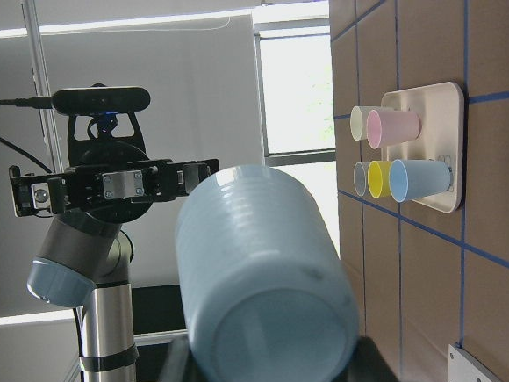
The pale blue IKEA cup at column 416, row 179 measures 66 millimetres across.
